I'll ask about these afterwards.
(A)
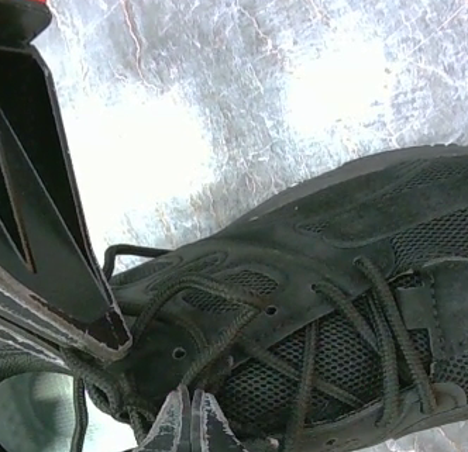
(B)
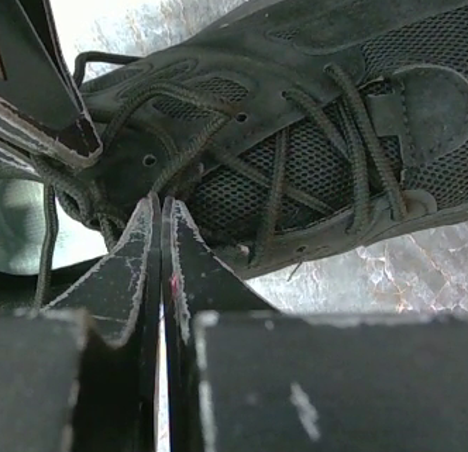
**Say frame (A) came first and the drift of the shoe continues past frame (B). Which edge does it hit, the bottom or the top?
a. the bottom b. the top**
b

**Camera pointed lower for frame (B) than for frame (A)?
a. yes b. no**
a

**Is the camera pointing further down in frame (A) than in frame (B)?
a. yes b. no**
b

